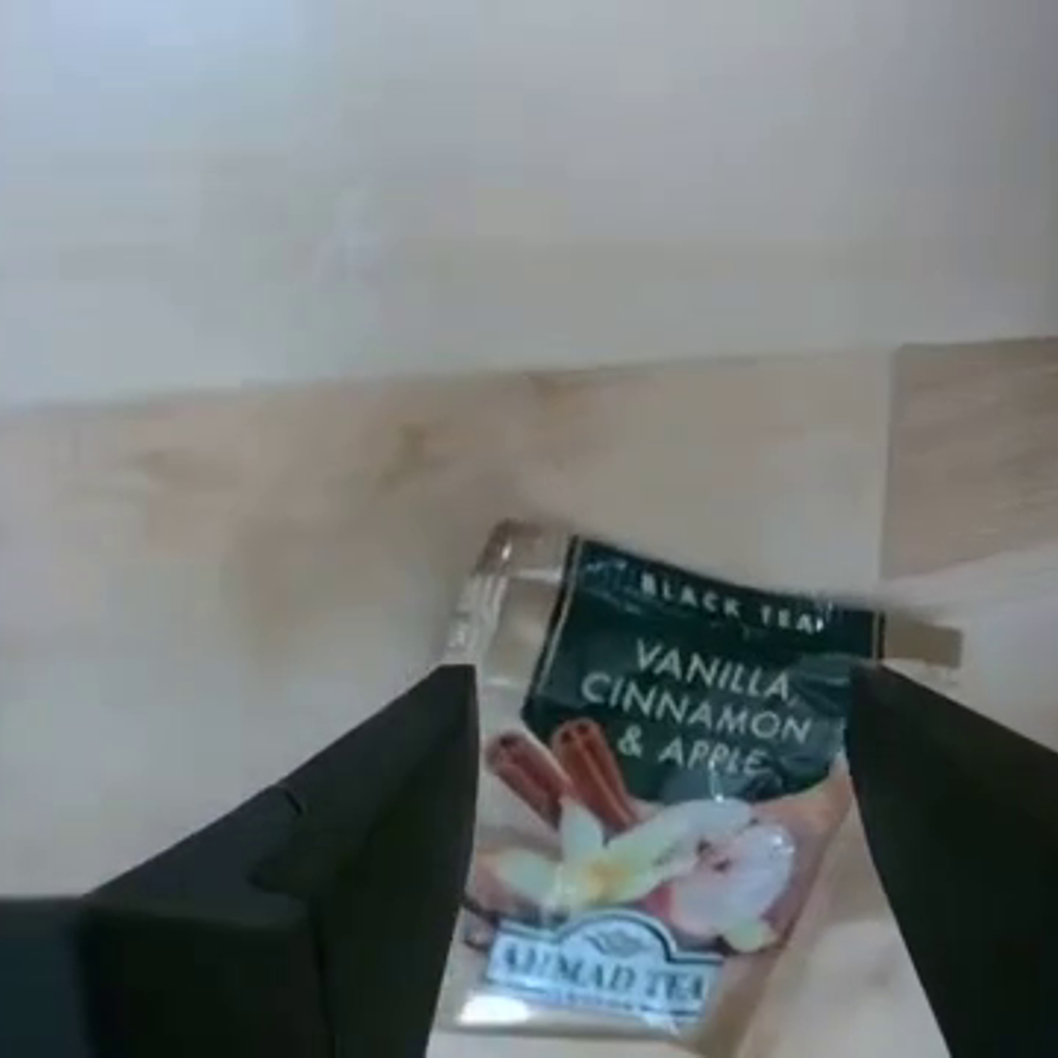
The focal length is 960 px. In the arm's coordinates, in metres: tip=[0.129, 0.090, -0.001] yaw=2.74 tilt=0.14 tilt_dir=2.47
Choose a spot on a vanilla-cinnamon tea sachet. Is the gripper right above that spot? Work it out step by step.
Vanilla-cinnamon tea sachet: pixel (645, 777)
Going straight down, the gripper lands at: (656, 669)
Gap right in the picture: about -0.001 m
Gap up in the picture: about -0.015 m
Picture right, in the arm's axes = (cos(yaw), sin(yaw)) = (cos(2.74), sin(2.74)) = (-0.920, 0.391)
Picture up, in the arm's axes = (-sin(yaw), cos(yaw)) = (-0.391, -0.920)
Move = gap right * picture right + gap up * picture up = -0.001 * (-0.920, 0.391) + (-0.015) * (-0.391, -0.920) = (0.007, 0.013) m
Target = tip + move = (0.129, 0.090) + (0.007, 0.013) = (0.136, 0.103) m
Length of the move = sqrt(0.007^2 + 0.013^2) = 0.015 m
Lined up (within 0.02 m)? 0.015 < 0.02, so yes
